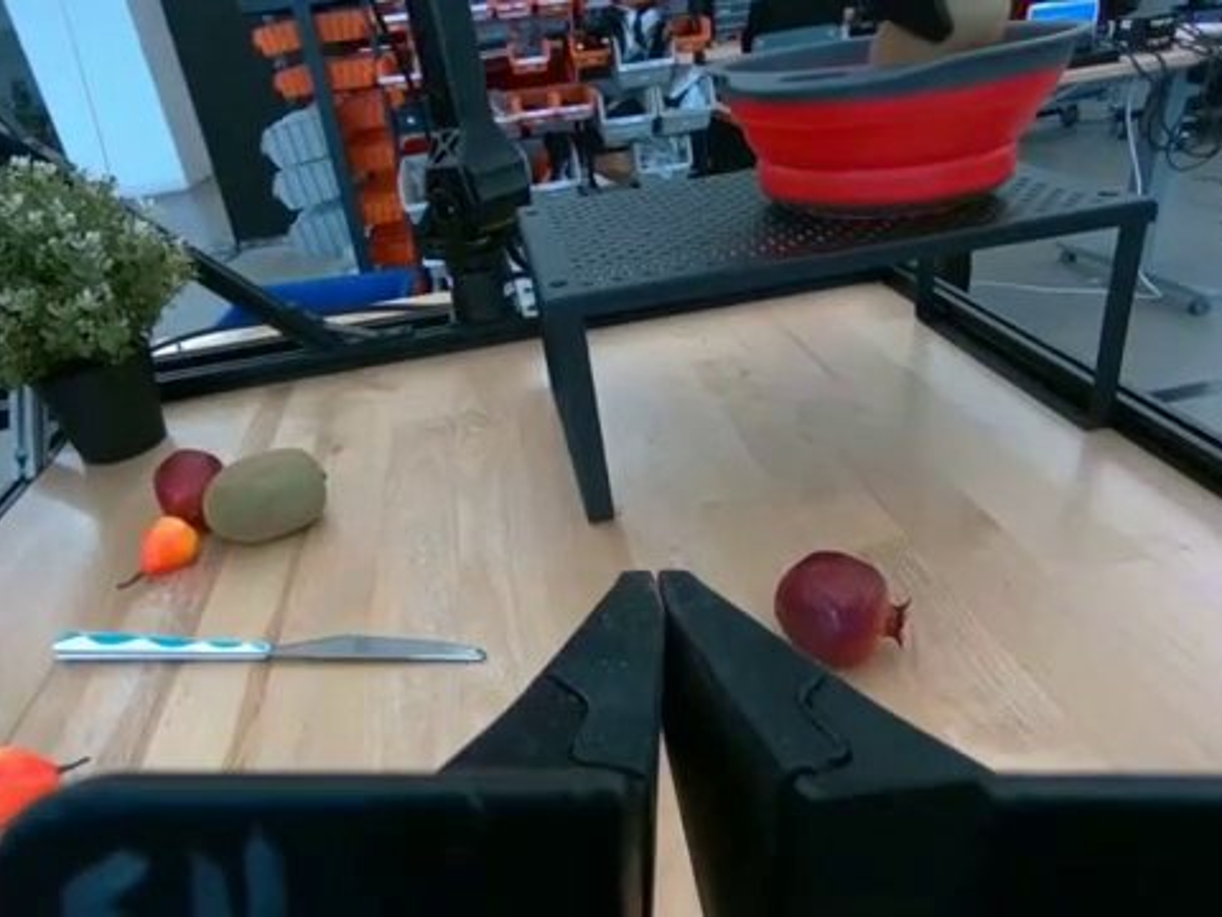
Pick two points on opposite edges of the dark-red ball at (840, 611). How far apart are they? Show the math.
Real span ~ 4.7 cm
Opposite edges: (796, 563), (875, 650)
Span in pixels = sqrt((875 - 796)**2 + (650 - 563)**2) = 118 px
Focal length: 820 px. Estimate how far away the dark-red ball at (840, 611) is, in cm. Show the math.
Depth = focal length * real span / span in pixels = 820 * 4.7 / 118 = 32.7 cm
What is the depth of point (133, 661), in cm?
41.9
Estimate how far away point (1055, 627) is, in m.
0.357
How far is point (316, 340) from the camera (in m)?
0.728
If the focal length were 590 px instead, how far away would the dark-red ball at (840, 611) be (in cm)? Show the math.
Depth = focal length * real span / span in pixels = 590 * 4.7 / 118 = 23.5 cm
